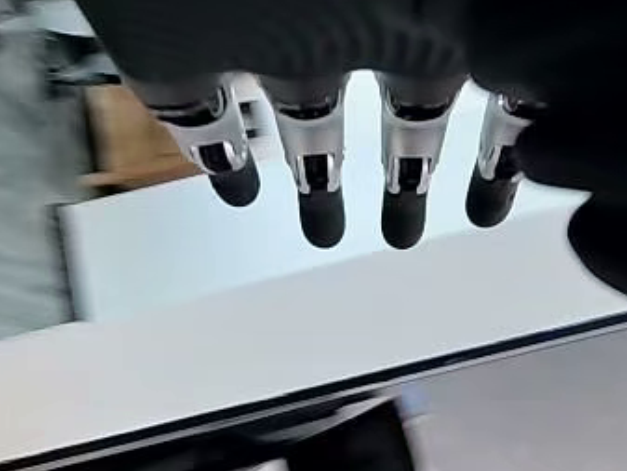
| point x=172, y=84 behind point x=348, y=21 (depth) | 2 cm |
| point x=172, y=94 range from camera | 10 cm |
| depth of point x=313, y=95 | 11 cm |
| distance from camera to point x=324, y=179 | 16 cm |
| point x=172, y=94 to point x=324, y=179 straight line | 7 cm |
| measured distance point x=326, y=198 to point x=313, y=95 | 6 cm |
